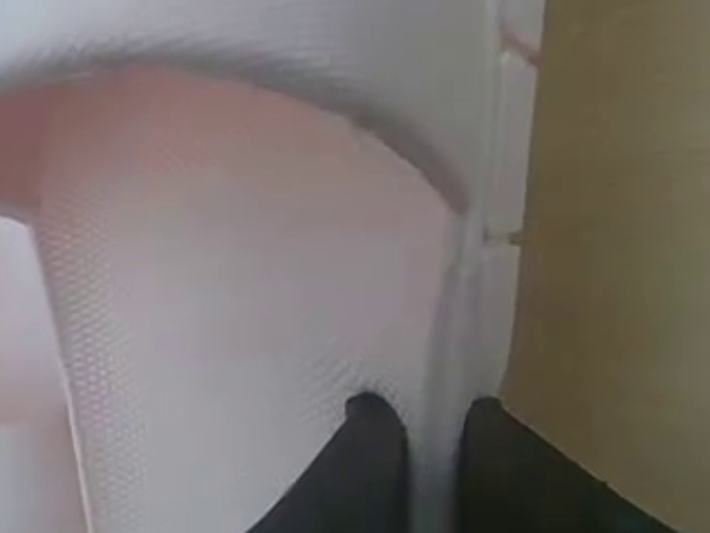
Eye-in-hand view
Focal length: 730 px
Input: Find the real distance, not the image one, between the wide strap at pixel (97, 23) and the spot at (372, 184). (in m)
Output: 0.047 metres
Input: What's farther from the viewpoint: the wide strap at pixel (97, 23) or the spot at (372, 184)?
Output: the spot at (372, 184)
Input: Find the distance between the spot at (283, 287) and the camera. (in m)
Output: 0.128 metres
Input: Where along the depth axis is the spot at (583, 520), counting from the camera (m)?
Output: 0.067 metres
